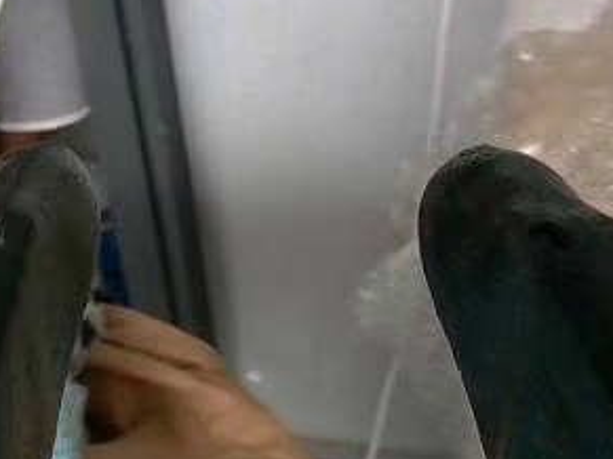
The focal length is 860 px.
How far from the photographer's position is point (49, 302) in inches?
3.04

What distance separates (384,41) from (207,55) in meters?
0.170

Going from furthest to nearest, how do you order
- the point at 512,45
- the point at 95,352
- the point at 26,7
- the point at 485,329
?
1. the point at 26,7
2. the point at 95,352
3. the point at 512,45
4. the point at 485,329

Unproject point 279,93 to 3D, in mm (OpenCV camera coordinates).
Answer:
(-26, -132, 816)

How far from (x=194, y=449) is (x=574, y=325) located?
267mm

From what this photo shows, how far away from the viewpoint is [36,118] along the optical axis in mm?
784

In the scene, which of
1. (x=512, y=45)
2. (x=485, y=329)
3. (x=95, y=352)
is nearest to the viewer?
(x=485, y=329)

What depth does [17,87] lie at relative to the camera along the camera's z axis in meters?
0.764

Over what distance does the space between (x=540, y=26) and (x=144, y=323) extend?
0.196 m

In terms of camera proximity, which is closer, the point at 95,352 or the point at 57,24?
the point at 95,352

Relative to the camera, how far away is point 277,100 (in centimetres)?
82.1

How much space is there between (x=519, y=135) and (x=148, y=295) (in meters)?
0.703

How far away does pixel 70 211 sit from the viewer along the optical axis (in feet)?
0.291

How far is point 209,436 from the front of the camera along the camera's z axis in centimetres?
32.6

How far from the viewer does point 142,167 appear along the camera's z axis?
819mm

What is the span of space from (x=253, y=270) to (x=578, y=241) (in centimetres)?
86.0

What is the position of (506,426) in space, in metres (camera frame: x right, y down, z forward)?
(0.019, 0.019, 0.087)

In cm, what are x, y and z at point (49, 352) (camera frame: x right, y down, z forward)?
(-2.4, 1.2, 7.8)

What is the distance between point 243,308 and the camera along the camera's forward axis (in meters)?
0.962

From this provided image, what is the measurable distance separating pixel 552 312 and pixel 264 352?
3.049 ft

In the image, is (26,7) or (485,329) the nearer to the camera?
(485,329)

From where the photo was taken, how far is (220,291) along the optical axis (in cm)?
95.5

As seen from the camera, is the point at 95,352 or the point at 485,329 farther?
the point at 95,352
